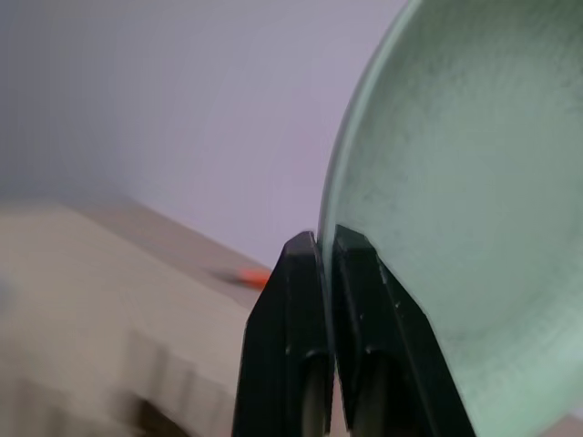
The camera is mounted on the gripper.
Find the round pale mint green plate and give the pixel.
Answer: (465, 237)
